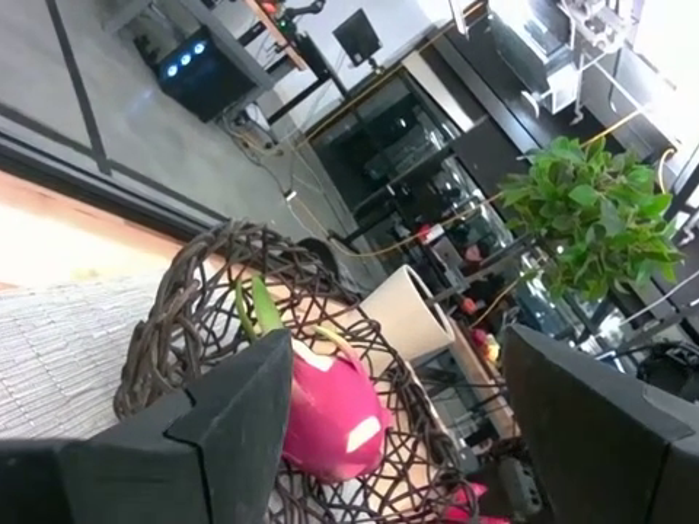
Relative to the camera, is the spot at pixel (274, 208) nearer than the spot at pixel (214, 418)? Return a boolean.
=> False
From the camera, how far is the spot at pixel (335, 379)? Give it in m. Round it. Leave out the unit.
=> 0.34
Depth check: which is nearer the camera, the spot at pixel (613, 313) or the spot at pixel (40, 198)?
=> spot at pixel (40, 198)
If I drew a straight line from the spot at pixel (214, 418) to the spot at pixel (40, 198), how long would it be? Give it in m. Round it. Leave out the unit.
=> 0.33
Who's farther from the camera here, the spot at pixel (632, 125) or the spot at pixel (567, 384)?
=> spot at pixel (632, 125)
